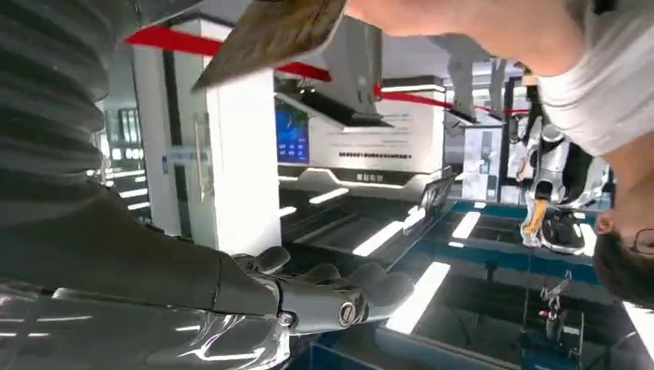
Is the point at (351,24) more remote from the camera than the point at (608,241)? Yep.
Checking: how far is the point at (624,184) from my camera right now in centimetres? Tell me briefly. About 66.3 cm from the camera.
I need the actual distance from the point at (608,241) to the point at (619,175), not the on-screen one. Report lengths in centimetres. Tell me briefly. It comes to 13.9 cm.
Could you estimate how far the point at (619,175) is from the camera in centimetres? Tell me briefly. Maybe 67.1 cm.
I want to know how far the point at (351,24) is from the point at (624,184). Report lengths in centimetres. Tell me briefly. My estimate is 95.5 cm.
